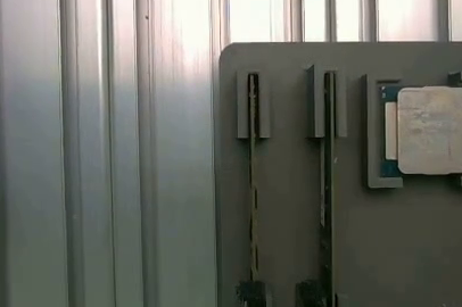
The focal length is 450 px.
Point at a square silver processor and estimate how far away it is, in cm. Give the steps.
Pixel: (438, 121)
Endpoints: (434, 86), (434, 174)
Span in pixels = 174 - 86 = 88 px
Actual span ≈ 4.3 cm
Depth = focal length * actual span / span in pixels = 450 * 4.3 / 88 = 22.0 cm
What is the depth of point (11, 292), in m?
0.236
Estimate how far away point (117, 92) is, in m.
0.237
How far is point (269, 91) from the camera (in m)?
0.232
